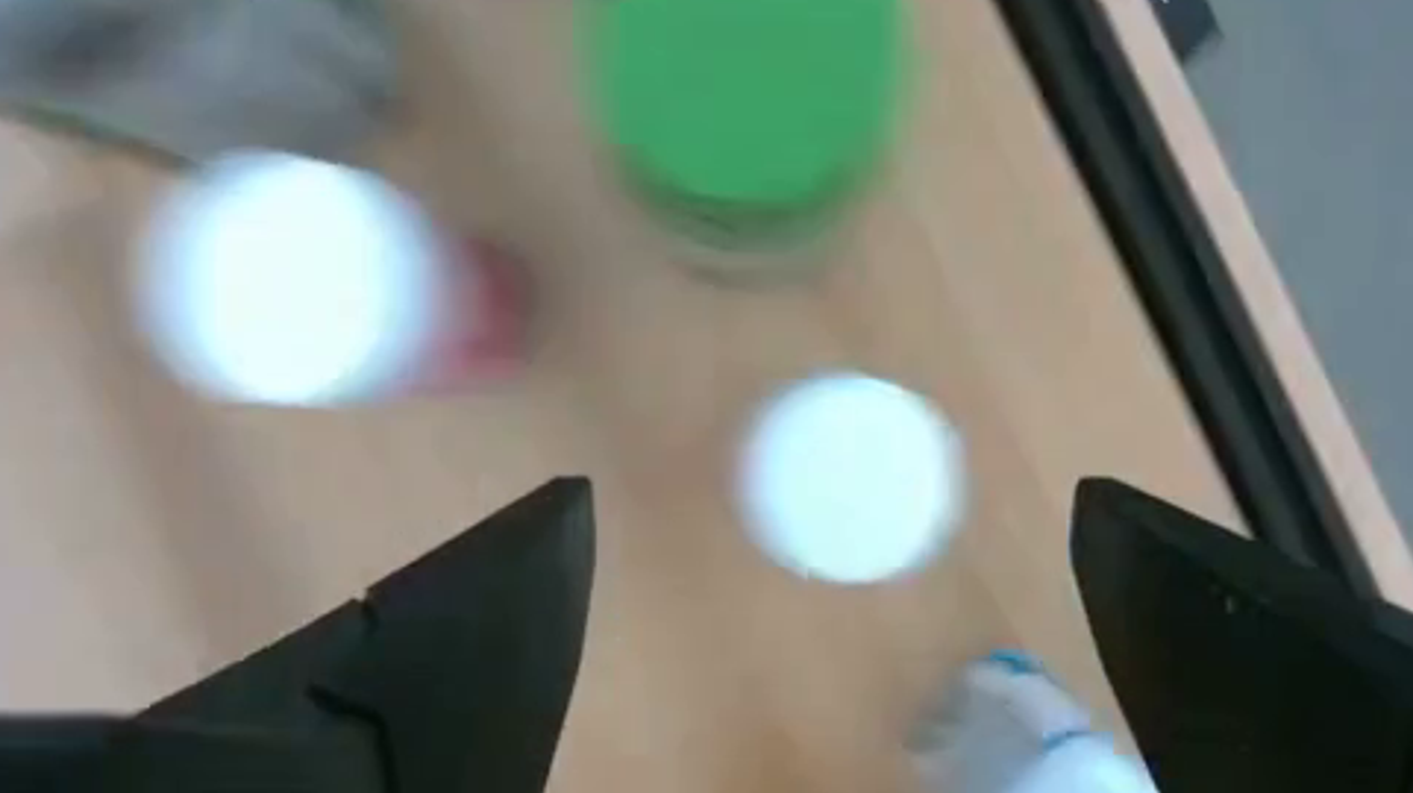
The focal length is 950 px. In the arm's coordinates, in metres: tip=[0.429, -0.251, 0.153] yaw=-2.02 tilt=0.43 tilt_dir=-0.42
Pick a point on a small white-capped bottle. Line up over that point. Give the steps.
Small white-capped bottle: pixel (847, 477)
Going straight down, the gripper lands at: (826, 485)
Error right in the image ≈ 0.004 m
Error up in the image ≈ 0.002 m
Image right, in the arm's axes = (cos(yaw), sin(yaw)) = (cos(-2.02), sin(-2.02)) = (-0.434, -0.901)
Image up, in the arm's axes = (-sin(yaw), cos(yaw)) = (0.901, -0.434)
Move = error right · image right + error up · image up = 0.004 · (-0.434, -0.901) + 0.002 · (0.901, -0.434) = (0.000, -0.004) m
New position = tip + move = (0.429, -0.251) + (0.000, -0.004) = (0.429, -0.255) m
Length of the move = √(0.000² + (-0.004)²) = 0.004 m
Already lined up (within 0.02 m)? 0.004 < 0.02, so yes
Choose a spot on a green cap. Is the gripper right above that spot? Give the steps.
Green cap: pixel (747, 30)
Going straight down, the gripper lands at: (826, 485)
Error right in the image ≈ -0.013 m
Error up in the image ≈ 0.061 m
Image right, in the arm's axes = (cos(yaw), sin(yaw)) = (cos(-2.02), sin(-2.02)) = (-0.434, -0.901)
Image up, in the arm's axes = (-sin(yaw), cos(yaw)) = (0.901, -0.434)
Move = error right · image right + error up · image up = -0.013 · (-0.434, -0.901) + 0.061 · (0.901, -0.434) = (0.061, -0.015) m
New position = tip + move = (0.429, -0.251) + (0.061, -0.015) = (0.490, -0.266) m
Length of the move = √(0.061² + (-0.015)²) = 0.063 m
Lined up (within 0.02 m)? 0.063 ≥ 0.02, so no
